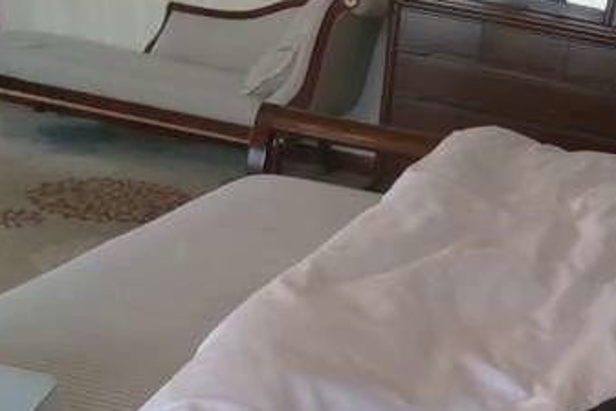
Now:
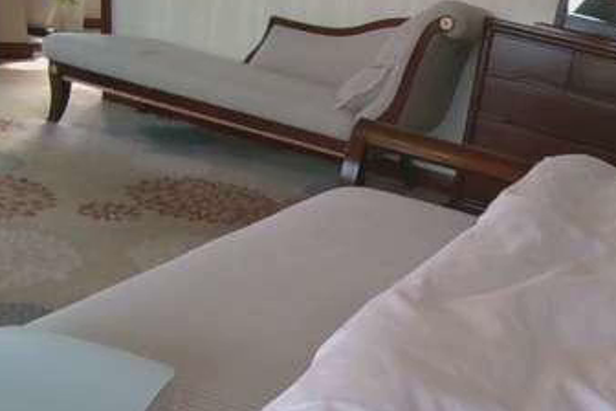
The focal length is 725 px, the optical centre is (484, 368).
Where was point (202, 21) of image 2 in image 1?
[95, 10]
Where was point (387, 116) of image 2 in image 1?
[298, 100]
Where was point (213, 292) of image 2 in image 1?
[107, 295]
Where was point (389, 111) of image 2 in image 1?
[300, 94]
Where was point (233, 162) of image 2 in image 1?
[142, 158]
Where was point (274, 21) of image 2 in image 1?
[171, 7]
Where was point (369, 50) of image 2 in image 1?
[274, 32]
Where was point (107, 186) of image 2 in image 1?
[5, 191]
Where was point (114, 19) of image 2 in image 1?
out of view
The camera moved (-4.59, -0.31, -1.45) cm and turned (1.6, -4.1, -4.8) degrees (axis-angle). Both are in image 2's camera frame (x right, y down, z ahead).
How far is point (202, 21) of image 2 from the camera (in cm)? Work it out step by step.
Same point in image 1: (95, 10)
Lens distortion: small
With the camera's turn undone = (95, 10) rotated by (-1.6, 4.1, 4.8) degrees = (193, 19)
Parallax in x = 193 - 202 = -9 px, too small to triangulate
Depth by eye ~ 370.8 cm
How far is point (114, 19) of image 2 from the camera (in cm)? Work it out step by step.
Same point in image 1: out of view, so can't triangulate
Depth by eye ~ 380.0 cm
